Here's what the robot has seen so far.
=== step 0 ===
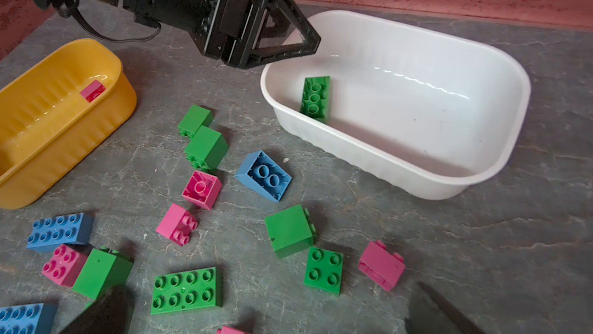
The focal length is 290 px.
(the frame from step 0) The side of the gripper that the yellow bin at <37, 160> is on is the left.
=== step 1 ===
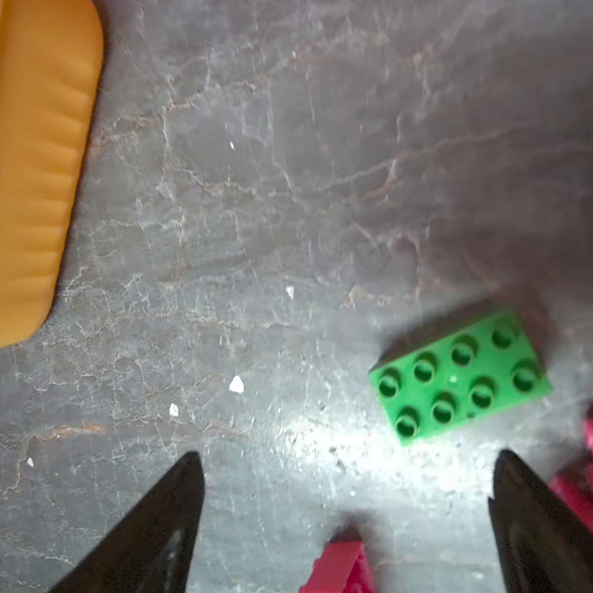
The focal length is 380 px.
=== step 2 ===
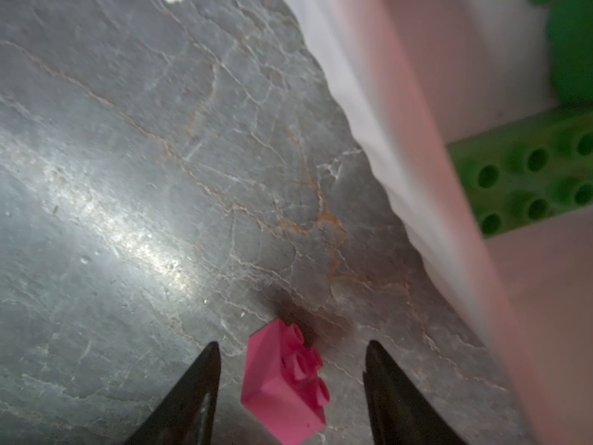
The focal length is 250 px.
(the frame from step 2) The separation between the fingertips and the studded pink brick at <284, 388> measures 0.4 in.
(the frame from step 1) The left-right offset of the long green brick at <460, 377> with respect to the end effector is 1.9 in to the right.
